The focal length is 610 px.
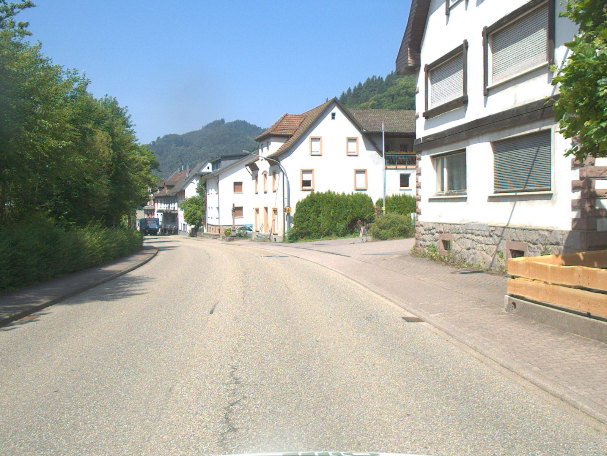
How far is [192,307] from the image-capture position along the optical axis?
11.5 m

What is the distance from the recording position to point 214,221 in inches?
3127

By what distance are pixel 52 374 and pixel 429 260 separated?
15176 mm

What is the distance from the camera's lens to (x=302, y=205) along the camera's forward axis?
4842cm

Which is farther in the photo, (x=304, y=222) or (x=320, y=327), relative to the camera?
(x=304, y=222)

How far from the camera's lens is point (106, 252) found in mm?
24913

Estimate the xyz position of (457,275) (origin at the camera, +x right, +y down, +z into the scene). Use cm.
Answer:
(403, 118, 1602)

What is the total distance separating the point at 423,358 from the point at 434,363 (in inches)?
13.8

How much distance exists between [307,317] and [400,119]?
49978mm

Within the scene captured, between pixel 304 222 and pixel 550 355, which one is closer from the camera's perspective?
pixel 550 355

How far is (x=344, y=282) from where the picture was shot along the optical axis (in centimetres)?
1647

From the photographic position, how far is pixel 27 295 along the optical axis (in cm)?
1364

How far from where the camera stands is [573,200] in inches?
510

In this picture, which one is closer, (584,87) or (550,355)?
(550,355)

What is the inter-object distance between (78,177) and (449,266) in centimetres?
1779

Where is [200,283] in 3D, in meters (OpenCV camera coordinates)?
(-2.73, 1.39, 16.18)

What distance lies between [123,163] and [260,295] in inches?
1080

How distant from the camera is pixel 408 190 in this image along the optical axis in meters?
56.4

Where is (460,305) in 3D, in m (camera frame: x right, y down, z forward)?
(2.83, 1.33, 11.06)

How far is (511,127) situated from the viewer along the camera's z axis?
50.8ft

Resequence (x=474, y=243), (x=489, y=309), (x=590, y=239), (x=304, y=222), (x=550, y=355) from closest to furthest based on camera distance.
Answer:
1. (x=550, y=355)
2. (x=489, y=309)
3. (x=590, y=239)
4. (x=474, y=243)
5. (x=304, y=222)

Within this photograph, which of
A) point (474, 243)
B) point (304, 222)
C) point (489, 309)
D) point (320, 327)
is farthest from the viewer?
point (304, 222)

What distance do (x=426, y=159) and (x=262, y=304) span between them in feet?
36.9
